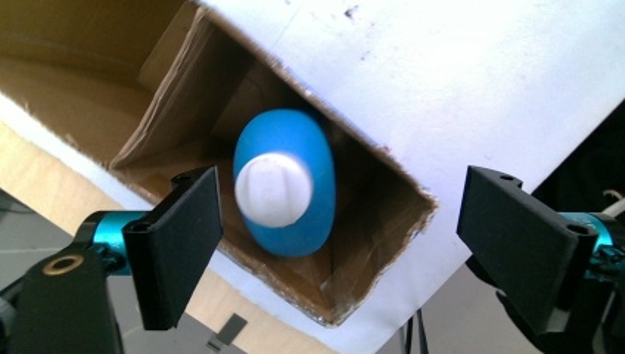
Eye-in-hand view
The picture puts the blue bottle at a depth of 13.3 centimeters.
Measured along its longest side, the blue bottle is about 8.0 centimeters.
